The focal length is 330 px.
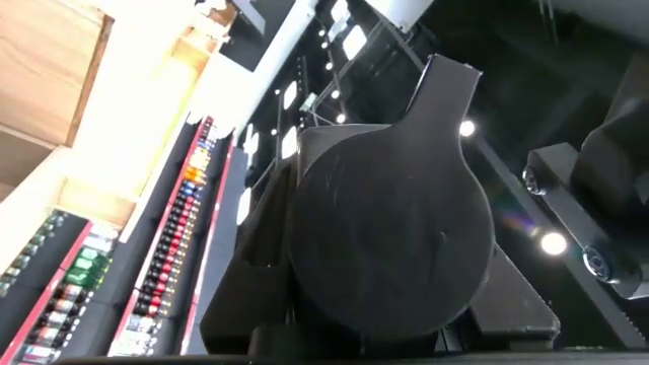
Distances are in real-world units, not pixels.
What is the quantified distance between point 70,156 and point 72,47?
0.836 ft

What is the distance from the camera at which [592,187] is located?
7.07 inches

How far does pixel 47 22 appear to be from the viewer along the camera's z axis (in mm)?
554

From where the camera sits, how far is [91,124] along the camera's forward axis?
0.755 meters

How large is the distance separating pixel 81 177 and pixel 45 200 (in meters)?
0.080

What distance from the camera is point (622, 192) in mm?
162

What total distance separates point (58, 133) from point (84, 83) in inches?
5.21

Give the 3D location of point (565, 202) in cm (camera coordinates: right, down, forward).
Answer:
(14.1, 1.2, 19.4)

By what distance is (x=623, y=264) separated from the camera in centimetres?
16.2

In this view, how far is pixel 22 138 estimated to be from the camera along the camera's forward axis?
65.5 cm

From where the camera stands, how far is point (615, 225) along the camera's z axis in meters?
0.169

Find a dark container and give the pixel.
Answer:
[390, 238]

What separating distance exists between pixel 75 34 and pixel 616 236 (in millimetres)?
759

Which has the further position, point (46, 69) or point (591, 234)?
point (46, 69)

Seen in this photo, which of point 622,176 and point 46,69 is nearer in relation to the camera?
point 622,176

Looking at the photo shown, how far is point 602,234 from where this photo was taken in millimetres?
169

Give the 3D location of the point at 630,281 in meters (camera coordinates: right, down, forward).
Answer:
(0.148, 0.049, 0.160)

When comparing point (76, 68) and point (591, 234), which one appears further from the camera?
point (76, 68)
